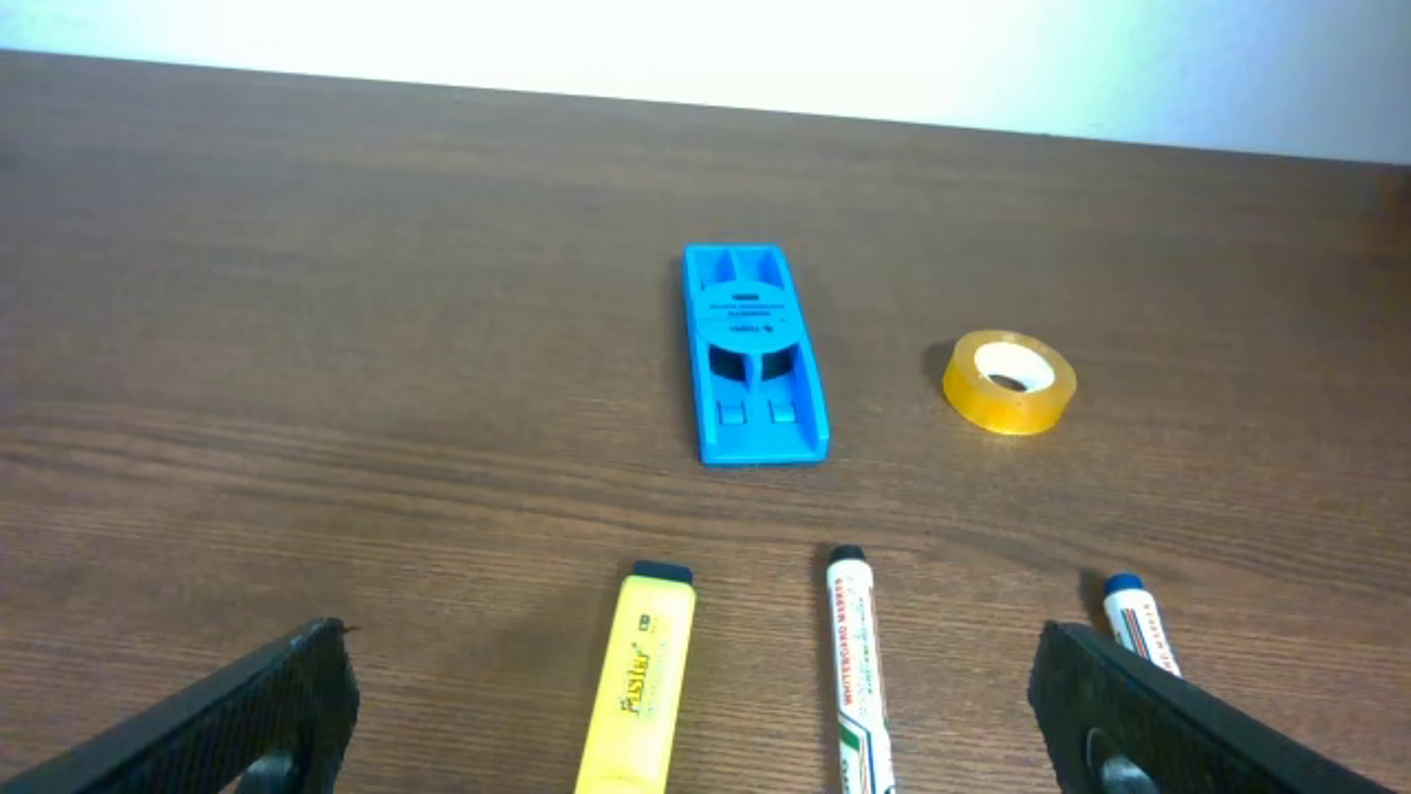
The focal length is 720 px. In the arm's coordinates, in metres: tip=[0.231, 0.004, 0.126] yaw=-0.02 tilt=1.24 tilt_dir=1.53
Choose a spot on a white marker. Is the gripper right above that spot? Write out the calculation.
White marker: pixel (854, 662)
Spot straight below the gripper: below the image
Gap right in the image ≈ 0.058 m
Gap up in the image ≈ 0.064 m
Image right, in the arm's axes = (cos(yaw), sin(yaw)) = (cos(-0.02), sin(-0.02)) = (1.000, -0.020)
Image up, in the arm's axes = (-sin(yaw), cos(yaw)) = (0.020, 1.000)
Move = gap right × image right + gap up × image up = 0.058 × (1.000, -0.020) + 0.064 × (0.020, 1.000) = (0.059, 0.063) m
Goal = tip + move = (0.231, 0.004) + (0.059, 0.063) = (0.290, 0.067) m
Length of the move = √(0.059² + 0.063²) = 0.086 m
Lined up (within 0.02 m)? 0.086 ≥ 0.02, so no
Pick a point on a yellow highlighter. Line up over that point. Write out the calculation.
Yellow highlighter: pixel (640, 684)
Spot straight below the gripper: below the image
Gap right in the image ≈ -0.011 m
Gap up in the image ≈ 0.054 m
Image right, in the arm's axes = (cos(yaw), sin(yaw)) = (cos(-0.02), sin(-0.02)) = (1.000, -0.020)
Image up, in the arm's axes = (-sin(yaw), cos(yaw)) = (0.020, 1.000)
Move = gap right × image right + gap up × image up = -0.011 × (1.000, -0.020) + 0.054 × (0.020, 1.000) = (-0.010, 0.054) m
Goal = tip + move = (0.231, 0.004) + (-0.010, 0.054) = (0.221, 0.058) m
Length of the move = √((-0.010)² + 0.054²) = 0.055 m
Lined up already (within 0.02 m)? 0.055 ≥ 0.02, so no
